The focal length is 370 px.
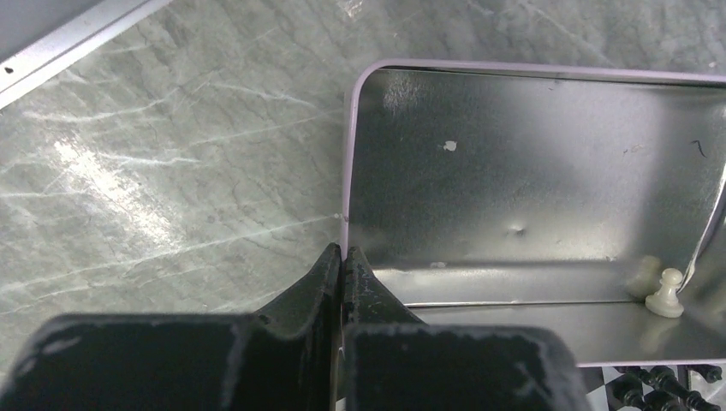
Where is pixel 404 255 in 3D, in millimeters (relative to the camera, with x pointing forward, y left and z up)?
(177, -20, -23)

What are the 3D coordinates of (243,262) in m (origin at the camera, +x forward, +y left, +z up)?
(0.195, 0.062, -0.029)

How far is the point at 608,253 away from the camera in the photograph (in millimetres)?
184

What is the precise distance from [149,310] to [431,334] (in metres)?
0.199

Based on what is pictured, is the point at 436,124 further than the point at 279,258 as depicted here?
No

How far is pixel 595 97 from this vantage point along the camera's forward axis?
0.532 feet

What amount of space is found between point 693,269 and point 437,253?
0.435 feet

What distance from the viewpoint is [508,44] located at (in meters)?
0.199

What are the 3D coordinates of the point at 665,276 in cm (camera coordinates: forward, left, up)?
(18.4, -15.3, -3.5)

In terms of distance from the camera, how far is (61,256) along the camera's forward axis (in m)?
0.173

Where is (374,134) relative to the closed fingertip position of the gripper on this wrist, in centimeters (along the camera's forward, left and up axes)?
(0.8, -1.1, 4.8)

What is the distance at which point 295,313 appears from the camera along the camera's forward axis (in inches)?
3.15

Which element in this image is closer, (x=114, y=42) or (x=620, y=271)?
(x=114, y=42)

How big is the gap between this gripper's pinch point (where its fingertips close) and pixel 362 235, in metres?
0.022

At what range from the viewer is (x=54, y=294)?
0.580 feet

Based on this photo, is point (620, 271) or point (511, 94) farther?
point (620, 271)

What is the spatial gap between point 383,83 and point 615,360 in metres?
0.155

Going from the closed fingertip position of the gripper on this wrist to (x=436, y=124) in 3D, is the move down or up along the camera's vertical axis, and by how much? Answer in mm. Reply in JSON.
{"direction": "up", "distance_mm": 53}

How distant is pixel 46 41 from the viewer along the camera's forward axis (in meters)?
0.151

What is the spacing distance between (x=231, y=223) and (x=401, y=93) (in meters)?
0.105

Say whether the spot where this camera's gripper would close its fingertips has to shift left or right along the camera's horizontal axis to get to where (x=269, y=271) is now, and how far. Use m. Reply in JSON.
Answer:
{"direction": "left", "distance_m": 0.044}

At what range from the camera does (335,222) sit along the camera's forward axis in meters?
0.201

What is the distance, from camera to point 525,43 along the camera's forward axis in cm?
20.1

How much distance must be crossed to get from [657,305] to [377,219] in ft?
0.477

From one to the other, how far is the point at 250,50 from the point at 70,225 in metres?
0.117
